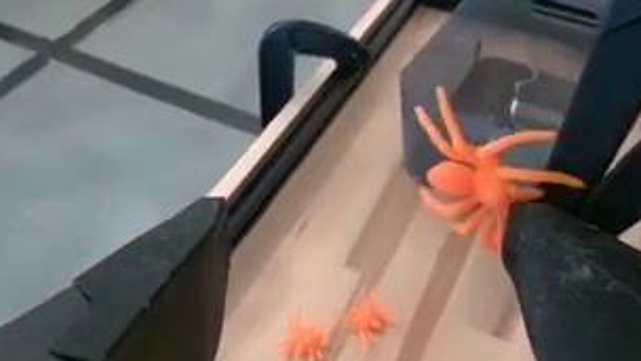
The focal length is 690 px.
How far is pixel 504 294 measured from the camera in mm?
444

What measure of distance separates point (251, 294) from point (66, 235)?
1.270m

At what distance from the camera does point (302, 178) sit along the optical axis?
515 millimetres

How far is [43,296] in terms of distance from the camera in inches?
58.11

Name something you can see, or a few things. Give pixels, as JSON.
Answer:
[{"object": "small orange plastic spider", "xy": [483, 169]}]

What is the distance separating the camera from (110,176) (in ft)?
5.658

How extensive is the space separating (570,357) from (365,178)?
1.400ft

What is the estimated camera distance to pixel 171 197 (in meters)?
1.671

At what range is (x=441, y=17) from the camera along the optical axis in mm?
661

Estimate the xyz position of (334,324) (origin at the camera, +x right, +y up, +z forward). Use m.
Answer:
(0.008, -0.087, 0.429)

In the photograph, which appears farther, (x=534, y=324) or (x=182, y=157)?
(x=182, y=157)

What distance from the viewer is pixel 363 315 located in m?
0.434

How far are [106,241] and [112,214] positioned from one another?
0.082m

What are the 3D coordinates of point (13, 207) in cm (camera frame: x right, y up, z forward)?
(-74.1, -6.4, 165.3)

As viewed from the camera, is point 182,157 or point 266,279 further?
point 182,157

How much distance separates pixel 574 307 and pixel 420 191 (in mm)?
421

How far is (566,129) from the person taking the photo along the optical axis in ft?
0.347

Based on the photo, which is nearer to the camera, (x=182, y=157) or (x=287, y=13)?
(x=182, y=157)
